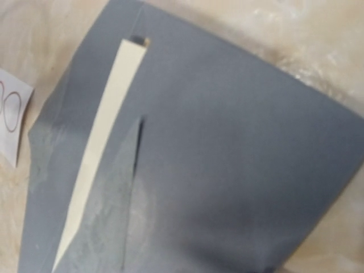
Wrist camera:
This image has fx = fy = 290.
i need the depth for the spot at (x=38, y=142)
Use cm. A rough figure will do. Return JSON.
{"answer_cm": 19}
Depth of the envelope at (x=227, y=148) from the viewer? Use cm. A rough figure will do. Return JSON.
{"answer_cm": 11}
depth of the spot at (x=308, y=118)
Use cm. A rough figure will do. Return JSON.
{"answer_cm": 9}
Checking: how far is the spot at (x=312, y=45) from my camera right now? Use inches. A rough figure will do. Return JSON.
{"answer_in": 4}
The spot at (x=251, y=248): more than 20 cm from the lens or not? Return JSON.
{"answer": false}
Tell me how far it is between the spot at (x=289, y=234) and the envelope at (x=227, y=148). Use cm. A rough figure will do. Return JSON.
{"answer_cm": 4}
